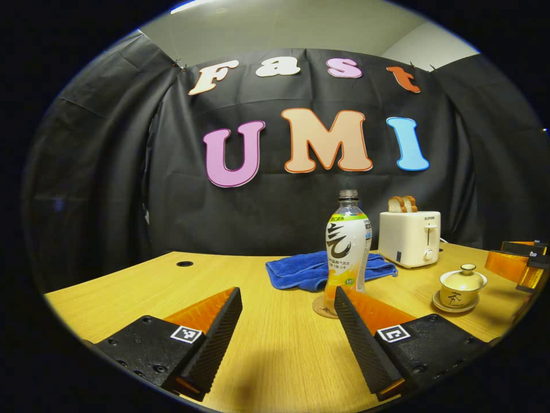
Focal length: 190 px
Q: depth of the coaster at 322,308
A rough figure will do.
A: Estimated at 10 inches.
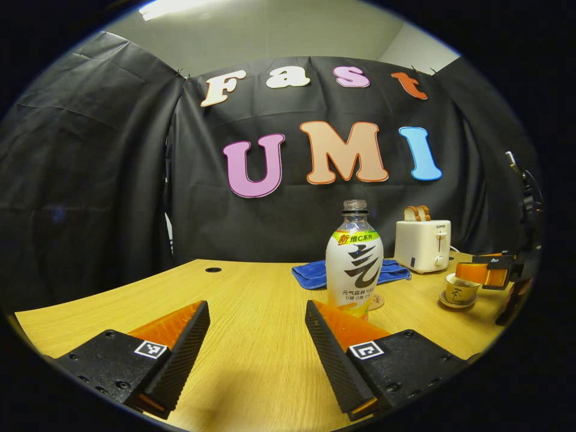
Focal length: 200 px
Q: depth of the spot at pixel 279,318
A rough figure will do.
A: Estimated at 11 inches.
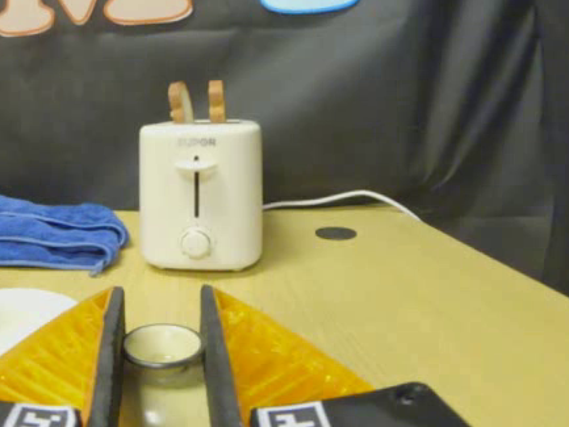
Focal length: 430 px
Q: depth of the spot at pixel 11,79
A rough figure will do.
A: Estimated at 26 inches.
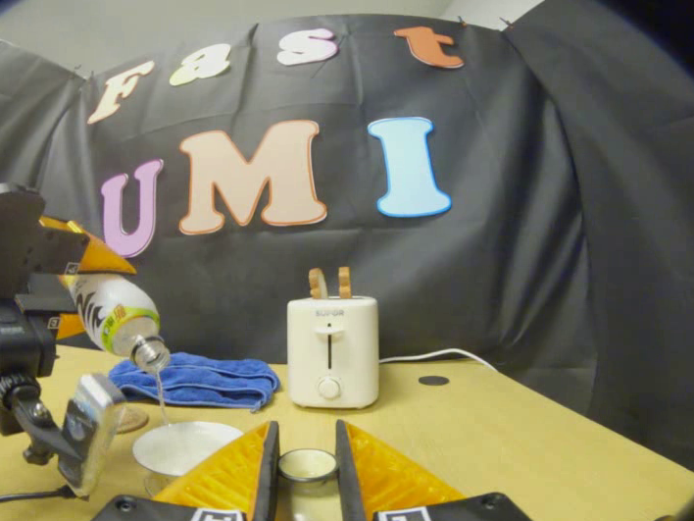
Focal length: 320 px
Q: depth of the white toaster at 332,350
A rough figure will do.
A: Estimated at 16 inches.
